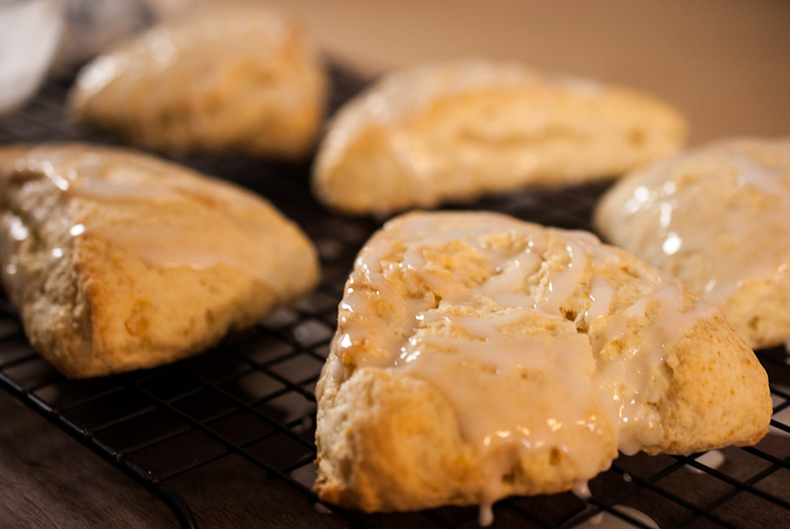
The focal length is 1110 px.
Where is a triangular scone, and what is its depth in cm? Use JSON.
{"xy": [516, 366], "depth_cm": 23.6}
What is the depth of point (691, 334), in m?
0.25
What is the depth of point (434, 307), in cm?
25.5
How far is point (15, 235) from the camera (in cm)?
31.2
